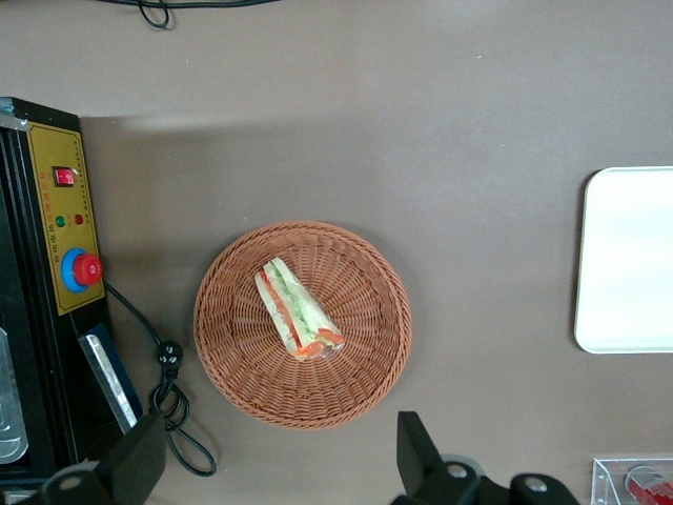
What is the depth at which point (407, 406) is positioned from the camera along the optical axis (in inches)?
24.37

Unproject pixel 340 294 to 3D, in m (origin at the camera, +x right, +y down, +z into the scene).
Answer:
(0.001, 0.052, 0.578)

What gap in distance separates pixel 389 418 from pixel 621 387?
349 mm

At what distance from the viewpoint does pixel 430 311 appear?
1.954ft

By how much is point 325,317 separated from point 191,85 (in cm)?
36.3

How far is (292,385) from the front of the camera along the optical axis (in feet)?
1.978

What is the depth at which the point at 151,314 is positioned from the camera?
606 mm

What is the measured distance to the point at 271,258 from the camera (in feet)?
1.888

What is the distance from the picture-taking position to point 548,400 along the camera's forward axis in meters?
0.611

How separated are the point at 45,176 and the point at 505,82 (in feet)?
1.927

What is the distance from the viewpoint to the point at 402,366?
552 millimetres

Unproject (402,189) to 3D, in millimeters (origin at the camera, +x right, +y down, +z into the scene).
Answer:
(88, -94, 570)

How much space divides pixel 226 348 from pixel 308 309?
0.546 feet

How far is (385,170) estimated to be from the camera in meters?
0.566

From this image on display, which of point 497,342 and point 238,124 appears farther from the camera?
point 497,342

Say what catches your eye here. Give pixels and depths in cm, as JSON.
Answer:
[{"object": "wicker basket", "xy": [363, 347], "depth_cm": 59.0}]

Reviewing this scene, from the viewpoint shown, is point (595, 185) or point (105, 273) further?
point (105, 273)
